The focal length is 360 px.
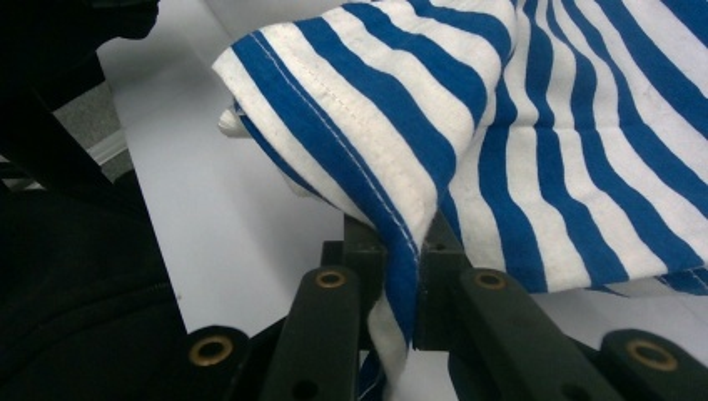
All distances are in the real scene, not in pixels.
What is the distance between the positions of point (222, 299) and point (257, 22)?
8.65 inches

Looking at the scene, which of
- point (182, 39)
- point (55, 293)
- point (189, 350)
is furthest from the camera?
point (182, 39)

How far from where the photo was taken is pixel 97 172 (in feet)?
1.545

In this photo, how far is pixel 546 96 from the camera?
0.559ft

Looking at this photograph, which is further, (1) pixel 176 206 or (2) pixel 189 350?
(1) pixel 176 206

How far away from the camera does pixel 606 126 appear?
0.549 feet

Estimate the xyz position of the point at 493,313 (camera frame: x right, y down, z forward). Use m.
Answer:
(0.024, 0.019, 0.061)

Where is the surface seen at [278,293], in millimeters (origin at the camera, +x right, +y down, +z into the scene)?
(-40, 49, 191)

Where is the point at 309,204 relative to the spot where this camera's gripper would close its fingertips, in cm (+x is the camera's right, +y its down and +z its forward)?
(-3.4, -0.4, 9.8)

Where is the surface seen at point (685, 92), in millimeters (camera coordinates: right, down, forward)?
(150, -49, 163)

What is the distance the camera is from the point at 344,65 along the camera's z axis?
0.322 ft

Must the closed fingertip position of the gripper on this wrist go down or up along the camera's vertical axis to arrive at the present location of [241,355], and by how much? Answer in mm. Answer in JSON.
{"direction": "down", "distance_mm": 17}

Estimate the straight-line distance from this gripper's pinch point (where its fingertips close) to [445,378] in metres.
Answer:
0.092

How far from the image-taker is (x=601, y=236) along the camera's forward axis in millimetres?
124

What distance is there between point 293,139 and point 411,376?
125 millimetres

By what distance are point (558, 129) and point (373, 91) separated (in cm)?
11.7

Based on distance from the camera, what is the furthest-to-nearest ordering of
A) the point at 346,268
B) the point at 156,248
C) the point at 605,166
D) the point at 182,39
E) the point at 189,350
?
the point at 182,39 → the point at 156,248 → the point at 605,166 → the point at 346,268 → the point at 189,350

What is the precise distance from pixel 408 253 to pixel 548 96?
0.134 m

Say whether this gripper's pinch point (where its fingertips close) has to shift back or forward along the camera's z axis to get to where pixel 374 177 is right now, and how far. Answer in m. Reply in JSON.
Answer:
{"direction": "back", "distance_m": 0.027}

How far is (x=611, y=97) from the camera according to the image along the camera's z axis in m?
0.172

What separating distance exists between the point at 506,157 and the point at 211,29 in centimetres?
26.5

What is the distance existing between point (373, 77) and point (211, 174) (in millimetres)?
169

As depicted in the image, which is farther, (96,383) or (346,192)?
(96,383)

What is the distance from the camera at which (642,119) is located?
0.165 meters

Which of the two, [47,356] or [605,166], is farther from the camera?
[47,356]

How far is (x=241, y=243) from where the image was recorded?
209 millimetres

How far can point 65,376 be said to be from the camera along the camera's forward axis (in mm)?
175
